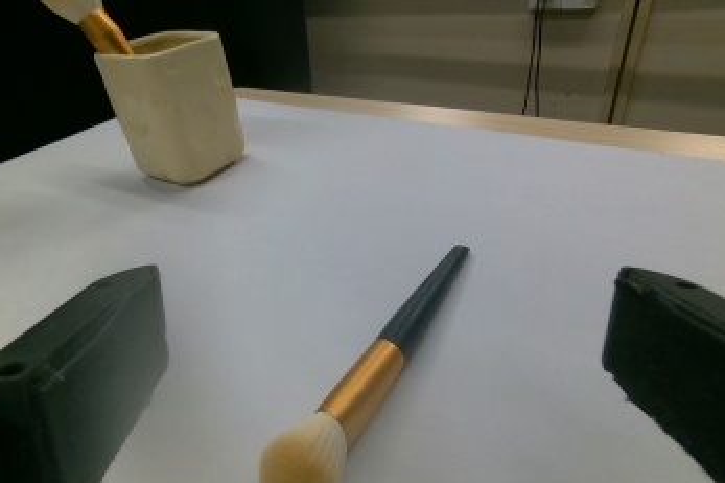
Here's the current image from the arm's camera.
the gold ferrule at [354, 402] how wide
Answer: The gold ferrule at [354, 402]: about 18 millimeters.
